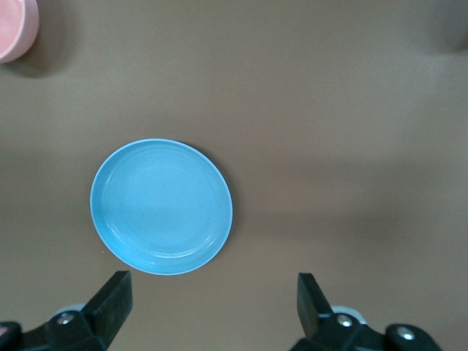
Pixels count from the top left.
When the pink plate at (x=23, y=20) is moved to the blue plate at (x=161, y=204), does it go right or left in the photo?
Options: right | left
right

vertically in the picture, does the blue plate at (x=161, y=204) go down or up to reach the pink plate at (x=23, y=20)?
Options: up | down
up

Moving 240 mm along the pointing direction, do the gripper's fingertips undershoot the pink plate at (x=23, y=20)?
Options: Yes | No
No

